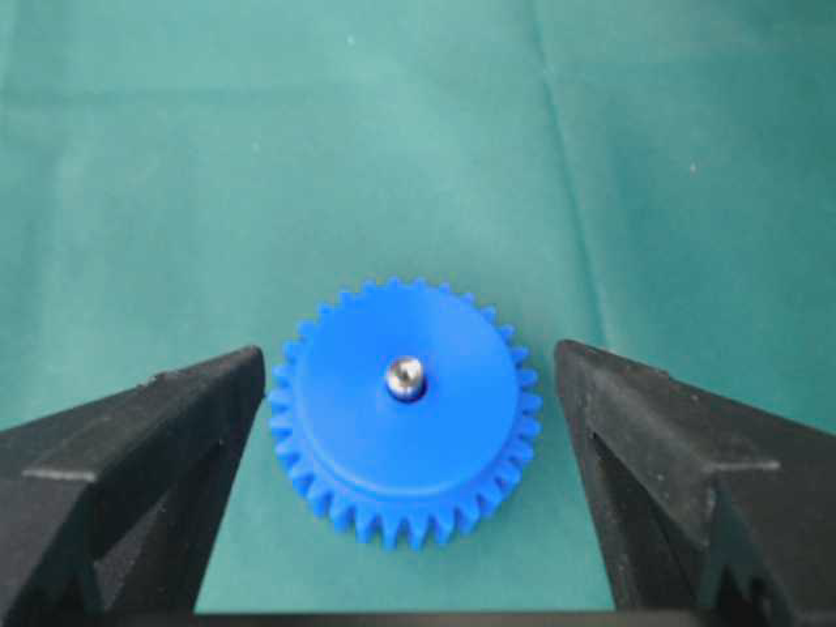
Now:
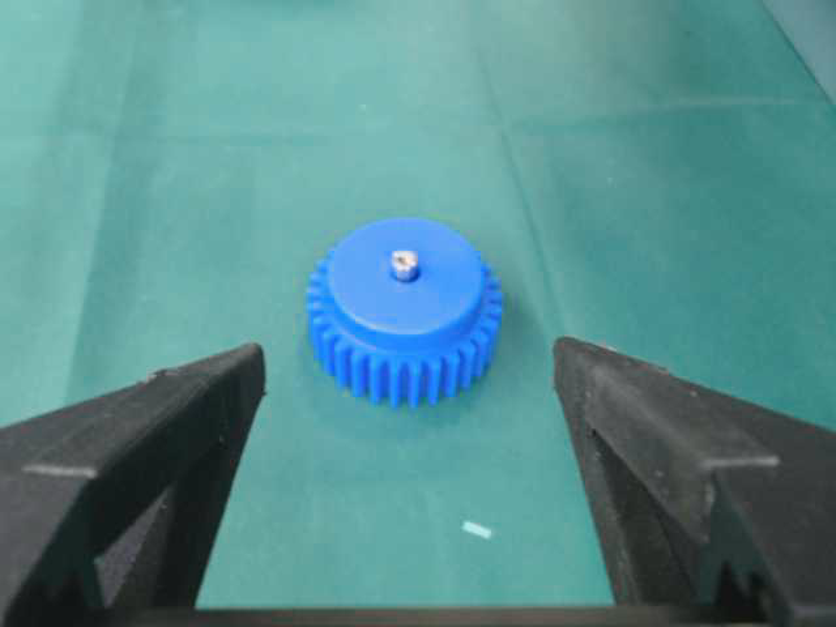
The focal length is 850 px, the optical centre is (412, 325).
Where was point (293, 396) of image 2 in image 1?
[254, 536]
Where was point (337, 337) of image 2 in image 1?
[311, 475]
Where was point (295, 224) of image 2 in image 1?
[255, 246]
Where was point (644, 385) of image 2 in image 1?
on the gripper
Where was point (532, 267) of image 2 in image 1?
[579, 320]
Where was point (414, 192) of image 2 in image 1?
[420, 192]
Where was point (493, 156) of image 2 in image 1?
[529, 127]
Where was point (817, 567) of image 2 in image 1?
on the gripper
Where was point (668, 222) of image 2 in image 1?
[767, 243]
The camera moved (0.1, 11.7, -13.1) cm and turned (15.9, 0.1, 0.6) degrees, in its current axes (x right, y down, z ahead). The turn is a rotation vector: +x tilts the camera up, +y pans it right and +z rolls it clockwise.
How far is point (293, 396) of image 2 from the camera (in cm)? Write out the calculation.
Match in image 1: (254, 536)
Lens distortion: small
Corrected for the turn = (254, 536) rotated by (-15.9, -0.1, -0.6) degrees = (237, 815)
Shift in y = 815 − 396 = 419 px
Pixels from centre = 815 − 325 = 490 px
Depth = (focal length × move down − pixels from centre × move ahead) ÷ shift = (850 × 11.7 − 490 × (-13.1)) ÷ 419 = (9945 − (-6419)) ÷ 419 = 16364 ÷ 419 = 39.1 cm
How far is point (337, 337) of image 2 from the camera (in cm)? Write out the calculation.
Match in image 1: (311, 475)
Lens distortion: small
Corrected for the turn = (311, 475) rotated by (-15.9, -0.1, -0.6) degrees = (303, 739)
Shift in y = 739 − 337 = 402 px
Pixels from centre = 739 − 325 = 414 px
Depth = (focal length × move down − pixels from centre × move ahead) ÷ shift = (850 × 11.7 − 414 × (-13.1)) ÷ 402 = (9945 − (-5423.4)) ÷ 402 = 15368.4 ÷ 402 = 38.2 cm
